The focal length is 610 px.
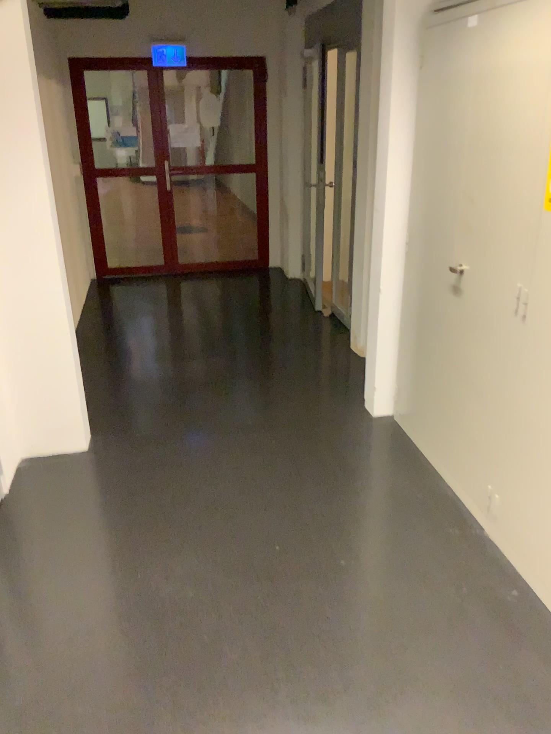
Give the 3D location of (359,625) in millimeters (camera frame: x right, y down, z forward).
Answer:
(275, 867, 1979)

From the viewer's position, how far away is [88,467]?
2898 millimetres

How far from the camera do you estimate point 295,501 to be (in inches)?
103

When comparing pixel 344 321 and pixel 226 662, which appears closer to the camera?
pixel 226 662

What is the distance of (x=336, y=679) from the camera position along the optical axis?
1793mm

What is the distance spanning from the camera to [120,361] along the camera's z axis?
4.17 metres

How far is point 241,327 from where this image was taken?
189 inches

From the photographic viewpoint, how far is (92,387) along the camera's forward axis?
3.81m

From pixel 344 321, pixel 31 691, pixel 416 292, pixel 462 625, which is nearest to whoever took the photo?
pixel 31 691

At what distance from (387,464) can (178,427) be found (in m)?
1.14

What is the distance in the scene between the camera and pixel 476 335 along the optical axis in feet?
7.60

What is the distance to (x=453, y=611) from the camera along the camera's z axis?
2.03 metres

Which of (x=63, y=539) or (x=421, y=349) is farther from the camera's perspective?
(x=421, y=349)

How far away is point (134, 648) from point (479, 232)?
72.7 inches

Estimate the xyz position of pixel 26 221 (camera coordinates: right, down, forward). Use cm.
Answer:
(-107, -59, 262)

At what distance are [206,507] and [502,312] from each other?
1.42m

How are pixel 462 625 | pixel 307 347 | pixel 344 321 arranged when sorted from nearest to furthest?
pixel 462 625 < pixel 307 347 < pixel 344 321

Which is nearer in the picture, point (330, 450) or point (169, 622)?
point (169, 622)

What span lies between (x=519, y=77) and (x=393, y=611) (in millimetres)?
1773

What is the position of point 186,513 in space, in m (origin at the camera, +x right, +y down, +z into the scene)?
(-0.37, 0.65, 2.55)

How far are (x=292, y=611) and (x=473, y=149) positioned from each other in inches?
69.1

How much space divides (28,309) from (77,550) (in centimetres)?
109

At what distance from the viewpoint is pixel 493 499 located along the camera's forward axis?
90.5 inches
